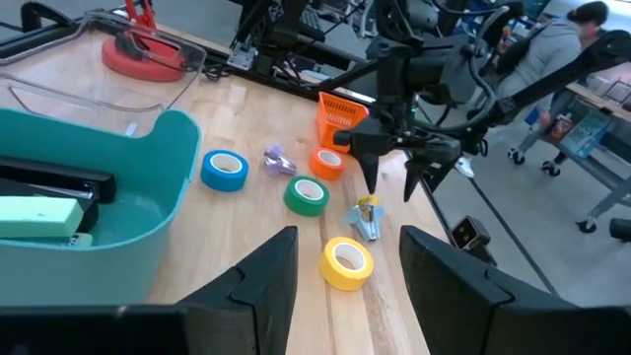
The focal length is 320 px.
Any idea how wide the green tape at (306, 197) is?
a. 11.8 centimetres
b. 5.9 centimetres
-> b. 5.9 centimetres
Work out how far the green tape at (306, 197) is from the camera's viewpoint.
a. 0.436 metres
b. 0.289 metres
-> a. 0.436 metres
